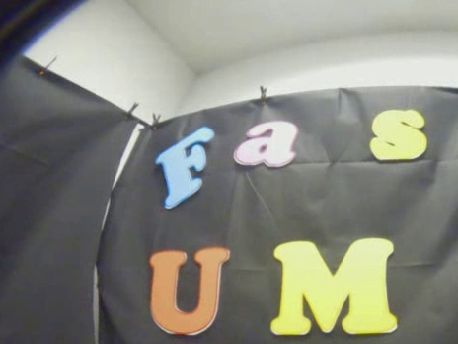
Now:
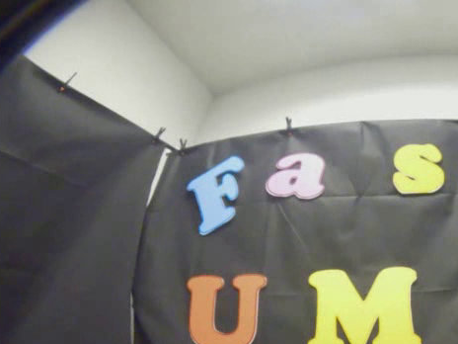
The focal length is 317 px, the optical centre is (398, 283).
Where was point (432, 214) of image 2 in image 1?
[413, 181]
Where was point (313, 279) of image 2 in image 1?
[279, 252]
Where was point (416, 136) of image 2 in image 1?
[397, 103]
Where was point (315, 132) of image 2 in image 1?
[290, 100]
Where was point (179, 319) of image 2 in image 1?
[140, 299]
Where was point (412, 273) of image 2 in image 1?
[388, 245]
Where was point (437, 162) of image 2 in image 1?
[420, 128]
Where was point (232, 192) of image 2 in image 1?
[200, 163]
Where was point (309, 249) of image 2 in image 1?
[276, 220]
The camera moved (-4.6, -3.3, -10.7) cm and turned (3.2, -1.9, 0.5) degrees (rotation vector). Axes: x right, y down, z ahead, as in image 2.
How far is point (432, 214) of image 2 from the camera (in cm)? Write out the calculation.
Same point in image 1: (413, 181)
Lens distortion: too large to triangulate
Depth ≈ 105.2 cm
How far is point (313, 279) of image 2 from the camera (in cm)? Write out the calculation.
Same point in image 1: (279, 252)
Lens distortion: too large to triangulate
Depth ≈ 100.5 cm
